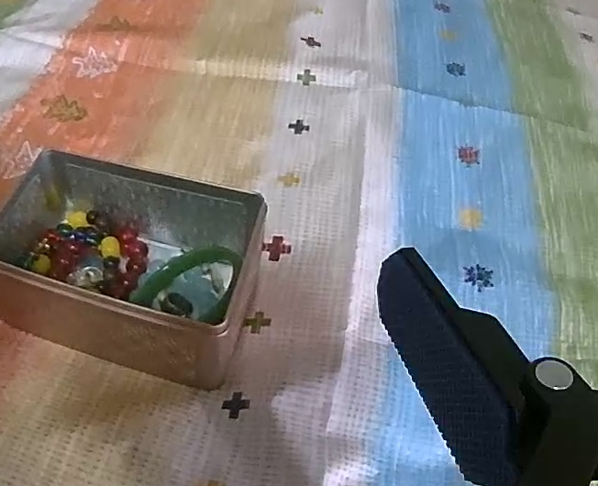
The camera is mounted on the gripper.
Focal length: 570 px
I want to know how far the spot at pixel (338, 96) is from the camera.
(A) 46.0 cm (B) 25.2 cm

A

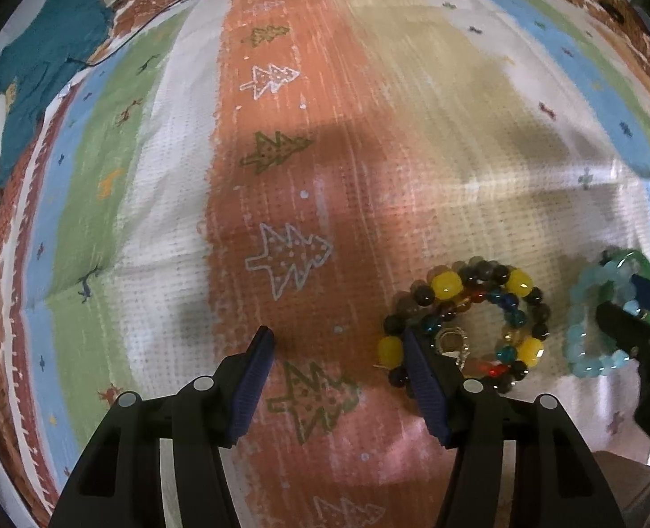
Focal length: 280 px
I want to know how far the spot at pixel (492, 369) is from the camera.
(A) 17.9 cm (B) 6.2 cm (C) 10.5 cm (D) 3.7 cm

C

